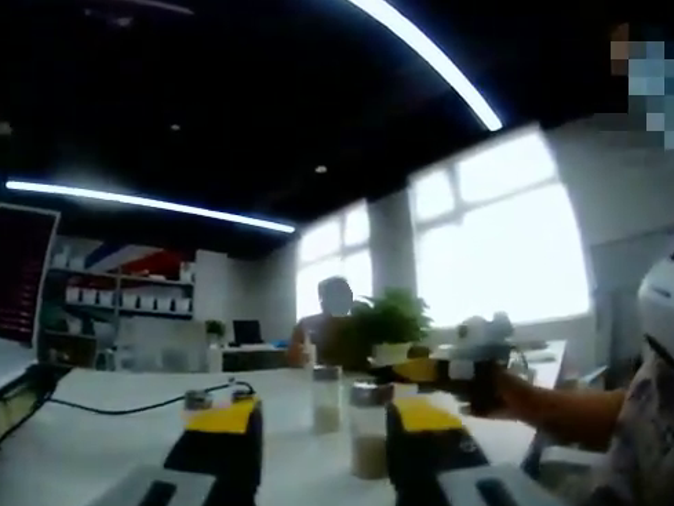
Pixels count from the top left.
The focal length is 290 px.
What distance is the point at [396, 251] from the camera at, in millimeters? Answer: I'd estimate 3337 mm.
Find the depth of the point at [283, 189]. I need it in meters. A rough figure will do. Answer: Approximately 4.14 m.
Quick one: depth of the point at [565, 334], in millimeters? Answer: The point at [565, 334] sits about 1704 mm away.
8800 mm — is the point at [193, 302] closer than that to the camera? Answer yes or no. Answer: Yes
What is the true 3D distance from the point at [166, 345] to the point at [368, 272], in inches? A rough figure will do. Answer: Estimated: 106 in.
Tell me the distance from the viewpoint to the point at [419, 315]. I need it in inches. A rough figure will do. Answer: Close to 46 in.
